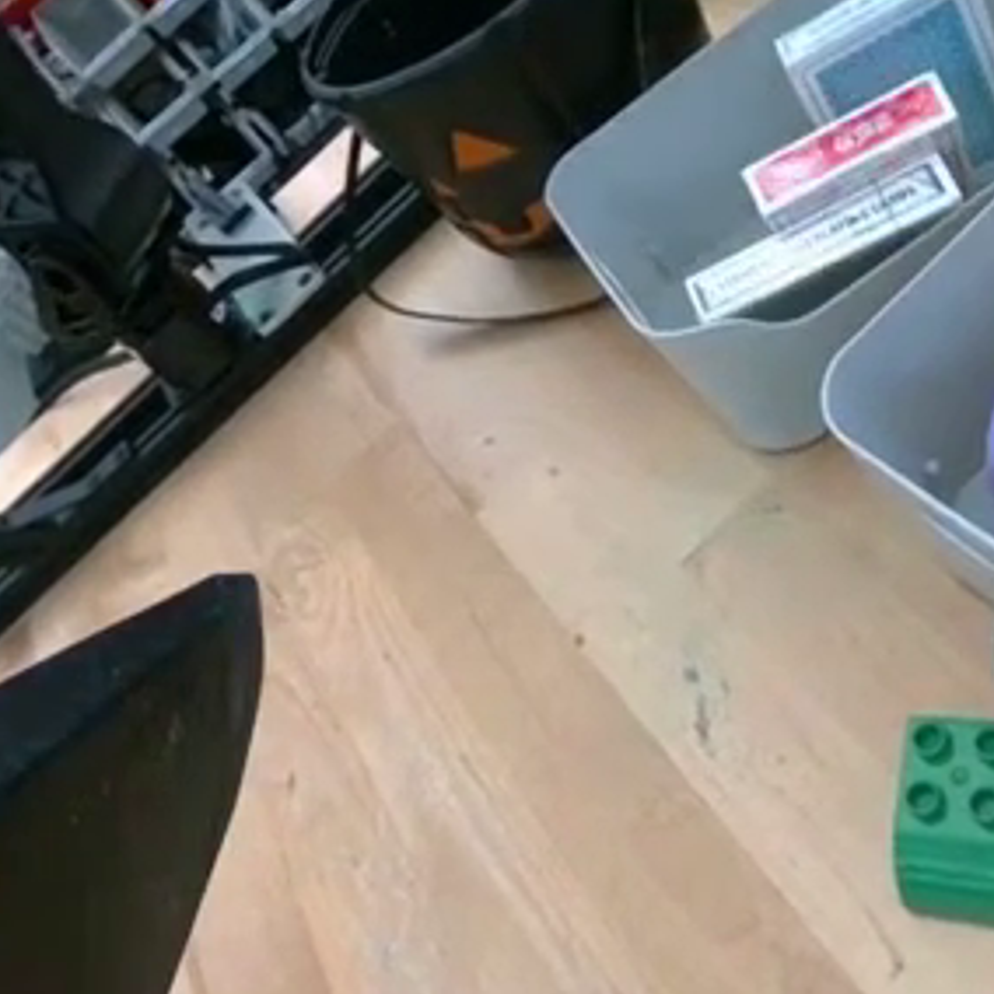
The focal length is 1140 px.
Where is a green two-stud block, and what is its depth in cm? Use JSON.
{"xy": [971, 803], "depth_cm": 28.4}
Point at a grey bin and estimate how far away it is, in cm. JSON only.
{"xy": [649, 204], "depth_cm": 46.3}
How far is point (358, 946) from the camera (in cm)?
38.5
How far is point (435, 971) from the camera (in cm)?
36.4
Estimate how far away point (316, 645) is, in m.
0.49
